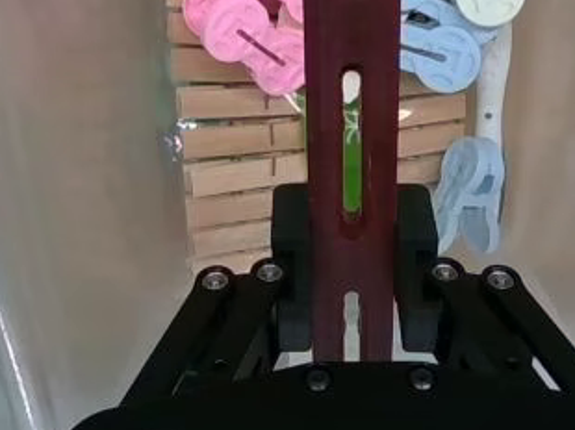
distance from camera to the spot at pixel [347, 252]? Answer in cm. 16 centimeters, roughly.
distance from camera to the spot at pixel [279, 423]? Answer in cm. 12 centimeters, roughly.
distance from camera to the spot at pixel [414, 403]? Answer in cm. 12 centimeters, roughly.
